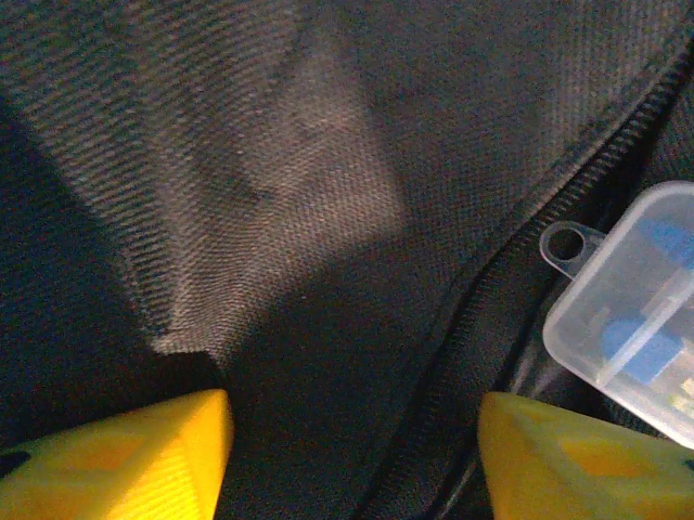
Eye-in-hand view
- Now find how far the surface at (556, 22) is from the surface at (309, 371). In mm, please. Leave out the unit.
= 86
- Now find how far the surface at (437, 121) is from the surface at (351, 167). In mm, please. Leave out the unit.
= 18
- Now find how far the surface at (350, 218) is from the surface at (238, 324). In mm, please. Leave out the unit.
= 32
- i need the depth for the surface at (350, 218)
In mm, please. Leave out the unit.
= 84
